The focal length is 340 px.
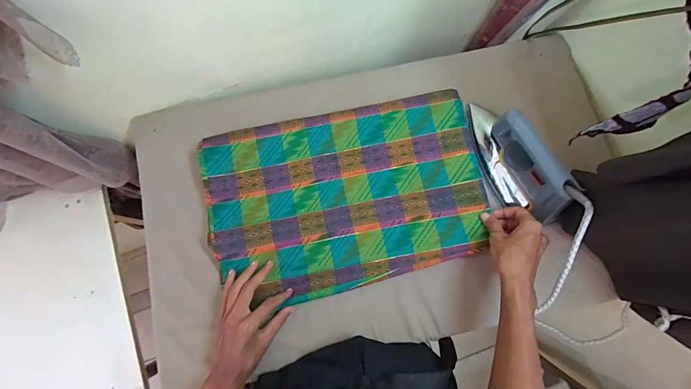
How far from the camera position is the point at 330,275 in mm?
544

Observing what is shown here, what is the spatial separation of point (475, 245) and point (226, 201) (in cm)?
40.0

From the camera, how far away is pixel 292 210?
1.837 feet

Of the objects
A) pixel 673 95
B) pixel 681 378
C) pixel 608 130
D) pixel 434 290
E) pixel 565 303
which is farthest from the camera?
pixel 681 378

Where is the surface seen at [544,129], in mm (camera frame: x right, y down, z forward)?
(341, -112, 591)

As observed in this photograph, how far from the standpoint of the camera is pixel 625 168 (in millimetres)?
375

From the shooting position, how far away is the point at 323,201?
0.567 metres

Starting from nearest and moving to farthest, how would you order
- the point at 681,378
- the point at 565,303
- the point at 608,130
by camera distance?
the point at 608,130
the point at 565,303
the point at 681,378

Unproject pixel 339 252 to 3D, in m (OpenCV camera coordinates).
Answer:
(-0.009, 0.091, 0.547)

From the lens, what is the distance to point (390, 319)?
54.5 cm

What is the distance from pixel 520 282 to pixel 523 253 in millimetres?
44

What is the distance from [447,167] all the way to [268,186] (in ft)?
0.979

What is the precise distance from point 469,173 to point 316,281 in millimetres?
303

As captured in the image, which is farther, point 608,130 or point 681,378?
point 681,378

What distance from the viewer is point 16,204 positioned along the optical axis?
25.92 inches

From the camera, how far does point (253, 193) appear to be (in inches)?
22.12

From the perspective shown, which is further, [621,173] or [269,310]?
[269,310]

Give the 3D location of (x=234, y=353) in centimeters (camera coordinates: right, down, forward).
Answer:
(-14.9, 21.3, 46.2)

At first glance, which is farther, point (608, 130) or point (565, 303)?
point (565, 303)

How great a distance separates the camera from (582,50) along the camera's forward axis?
66.9 cm

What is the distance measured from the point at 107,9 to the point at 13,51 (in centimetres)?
11.8

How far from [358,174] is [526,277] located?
0.285 metres

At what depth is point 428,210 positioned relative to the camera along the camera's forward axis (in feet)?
1.834
